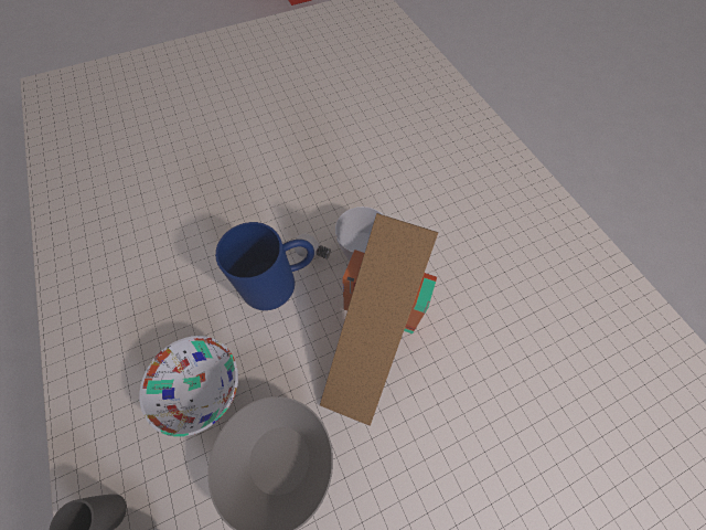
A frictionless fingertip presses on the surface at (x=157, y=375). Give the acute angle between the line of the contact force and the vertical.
Around 66 degrees.
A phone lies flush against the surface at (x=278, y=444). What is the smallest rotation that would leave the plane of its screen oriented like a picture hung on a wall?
Around 90 degrees.
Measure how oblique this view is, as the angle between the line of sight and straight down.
Around 26 degrees.
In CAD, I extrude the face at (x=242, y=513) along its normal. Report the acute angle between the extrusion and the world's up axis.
Around 60 degrees.
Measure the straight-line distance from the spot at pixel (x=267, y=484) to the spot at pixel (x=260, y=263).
Around 279 mm.
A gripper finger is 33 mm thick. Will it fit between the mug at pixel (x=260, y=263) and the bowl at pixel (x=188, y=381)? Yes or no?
Yes.
